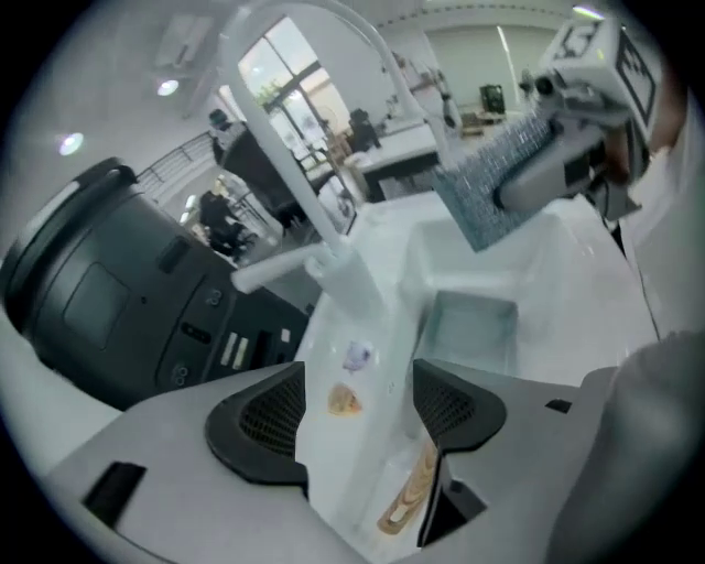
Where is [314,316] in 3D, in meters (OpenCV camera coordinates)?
(-0.062, 0.052, 0.240)

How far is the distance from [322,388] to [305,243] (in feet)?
5.307

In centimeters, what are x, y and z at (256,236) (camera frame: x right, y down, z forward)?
(-180.5, -82.2, 269.1)

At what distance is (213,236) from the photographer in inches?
82.61

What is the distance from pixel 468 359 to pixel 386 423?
6.75 inches

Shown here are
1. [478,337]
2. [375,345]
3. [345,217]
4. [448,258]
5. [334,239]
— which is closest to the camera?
[334,239]

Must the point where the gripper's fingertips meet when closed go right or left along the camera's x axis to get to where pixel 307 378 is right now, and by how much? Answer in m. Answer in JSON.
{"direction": "left", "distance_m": 0.071}

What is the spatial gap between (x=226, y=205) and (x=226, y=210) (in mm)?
97

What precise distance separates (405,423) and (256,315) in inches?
20.64

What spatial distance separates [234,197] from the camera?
7.725 feet

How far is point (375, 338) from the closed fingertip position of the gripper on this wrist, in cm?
10.3

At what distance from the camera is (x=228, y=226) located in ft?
7.260

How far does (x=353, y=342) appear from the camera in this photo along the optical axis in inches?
8.57

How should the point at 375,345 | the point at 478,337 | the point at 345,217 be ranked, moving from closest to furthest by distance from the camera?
the point at 375,345 → the point at 478,337 → the point at 345,217

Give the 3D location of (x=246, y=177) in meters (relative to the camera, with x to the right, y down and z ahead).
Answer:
(-0.806, -0.763, 0.975)

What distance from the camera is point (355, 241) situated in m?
0.318

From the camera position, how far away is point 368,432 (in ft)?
0.483

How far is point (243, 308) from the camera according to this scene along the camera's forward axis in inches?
18.76

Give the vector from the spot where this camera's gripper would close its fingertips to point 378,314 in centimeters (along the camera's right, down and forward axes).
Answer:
(2.2, -0.9, 11.0)

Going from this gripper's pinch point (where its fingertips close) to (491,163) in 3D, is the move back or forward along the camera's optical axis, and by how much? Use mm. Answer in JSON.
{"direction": "back", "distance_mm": 25}

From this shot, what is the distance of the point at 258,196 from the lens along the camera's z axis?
3.782ft

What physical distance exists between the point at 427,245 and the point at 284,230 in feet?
6.550

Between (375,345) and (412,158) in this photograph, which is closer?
(375,345)

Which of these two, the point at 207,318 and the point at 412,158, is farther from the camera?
the point at 412,158

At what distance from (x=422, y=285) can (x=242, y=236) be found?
3.125 m

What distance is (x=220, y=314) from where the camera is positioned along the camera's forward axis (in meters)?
0.399

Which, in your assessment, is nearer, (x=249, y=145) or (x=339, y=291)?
(x=339, y=291)
